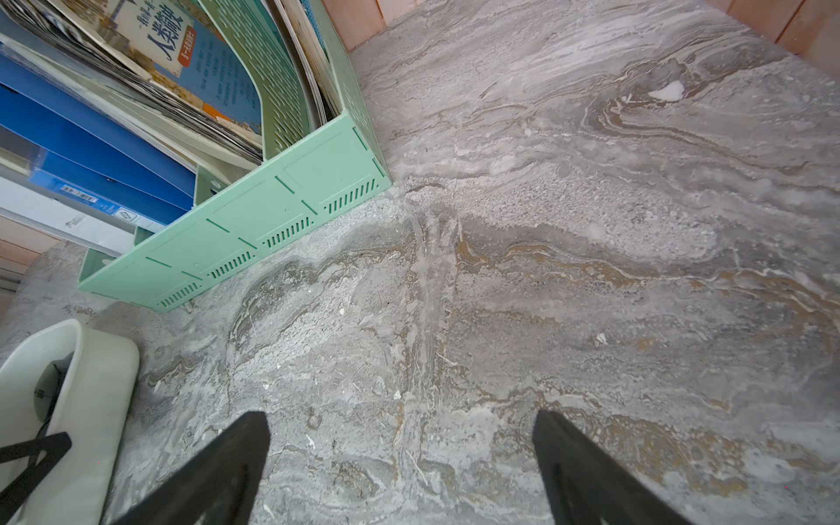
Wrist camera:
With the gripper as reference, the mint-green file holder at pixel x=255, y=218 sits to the left.
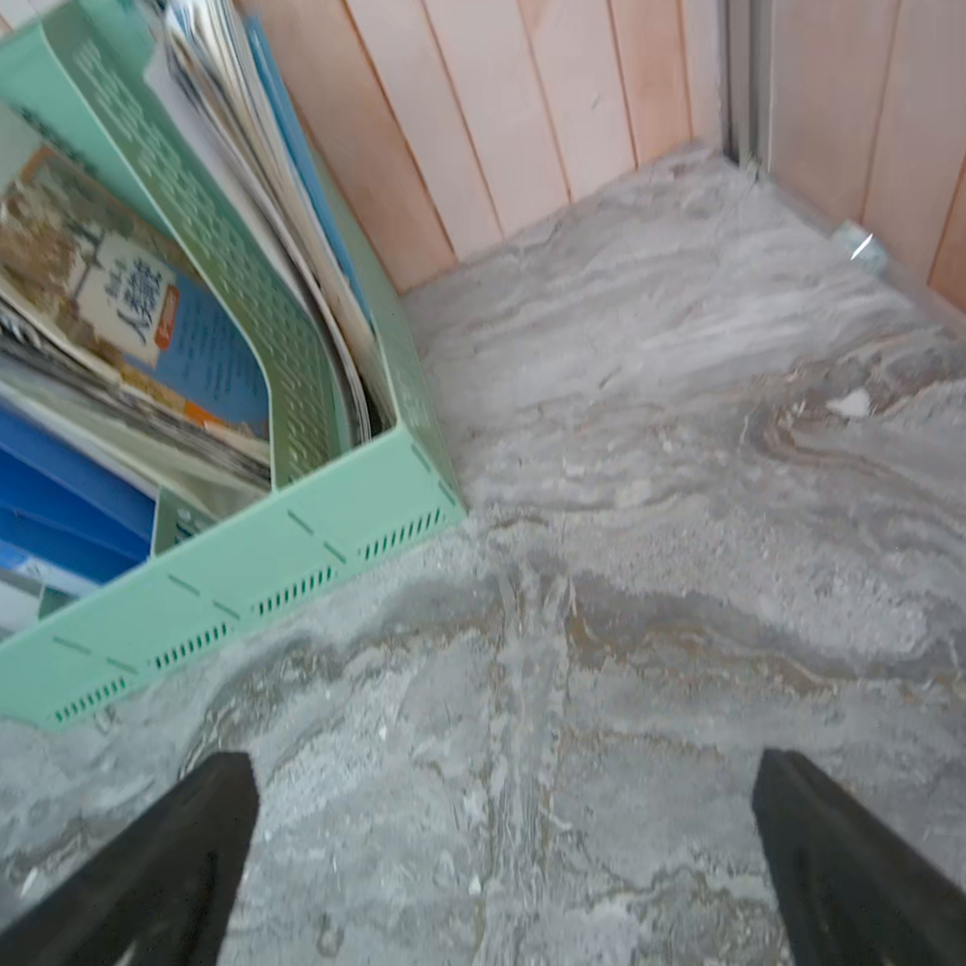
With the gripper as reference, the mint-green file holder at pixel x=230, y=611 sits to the left.
